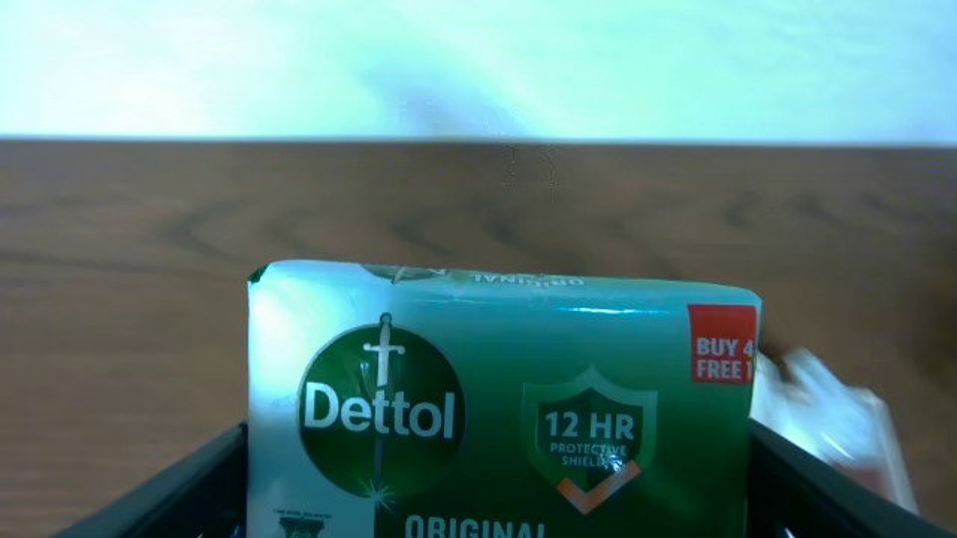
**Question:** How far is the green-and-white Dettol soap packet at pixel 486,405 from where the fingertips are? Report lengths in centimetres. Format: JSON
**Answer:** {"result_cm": 2.3}

